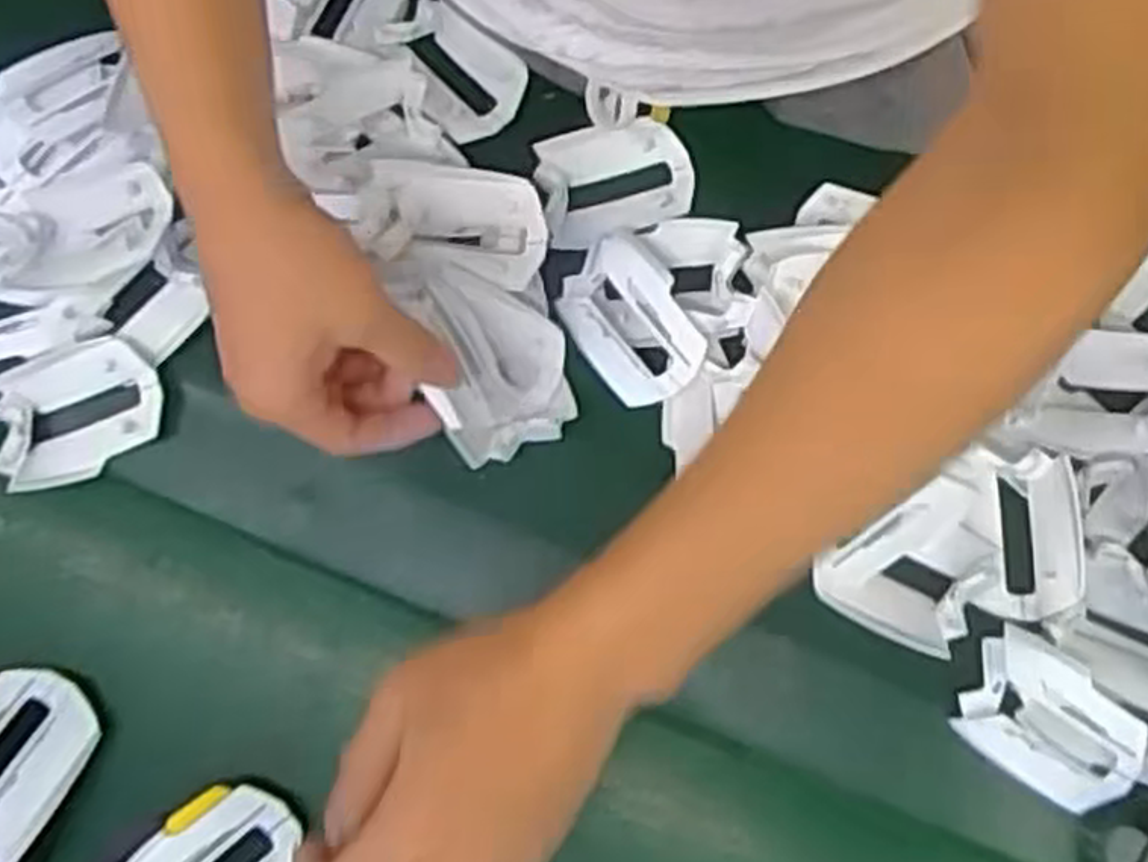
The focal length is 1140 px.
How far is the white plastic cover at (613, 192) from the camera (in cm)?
58.4
